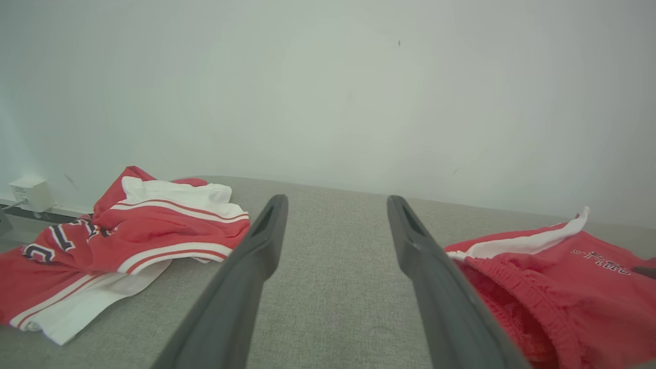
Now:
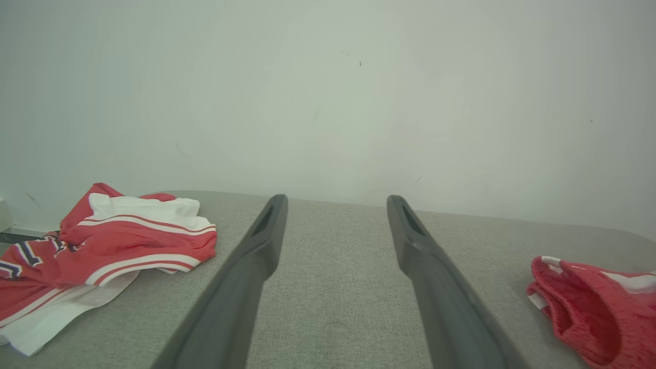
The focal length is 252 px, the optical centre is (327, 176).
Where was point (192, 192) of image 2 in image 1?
[224, 178]
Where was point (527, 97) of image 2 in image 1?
[587, 80]
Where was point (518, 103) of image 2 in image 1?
[577, 87]
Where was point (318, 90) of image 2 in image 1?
[352, 72]
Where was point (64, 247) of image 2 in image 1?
[96, 232]
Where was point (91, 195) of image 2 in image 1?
[124, 178]
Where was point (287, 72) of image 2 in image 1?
[320, 52]
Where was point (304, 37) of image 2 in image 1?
[339, 14]
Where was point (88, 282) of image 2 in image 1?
[120, 269]
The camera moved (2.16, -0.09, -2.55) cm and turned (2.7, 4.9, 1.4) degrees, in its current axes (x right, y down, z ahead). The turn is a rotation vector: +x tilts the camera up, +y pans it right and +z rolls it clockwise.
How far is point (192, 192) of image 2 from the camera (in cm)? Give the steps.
Same point in image 1: (224, 178)
Lens distortion: small
With the camera's turn undone = (224, 178) rotated by (-2.7, -4.9, -1.4) degrees = (198, 193)
Disparity in x = 198 - 192 = 6 px, too small to triangulate
Depth ≈ 46.7 cm
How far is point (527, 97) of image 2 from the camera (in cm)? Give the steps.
Same point in image 1: (587, 80)
Lens distortion: too large to triangulate
Depth ≈ 54.3 cm
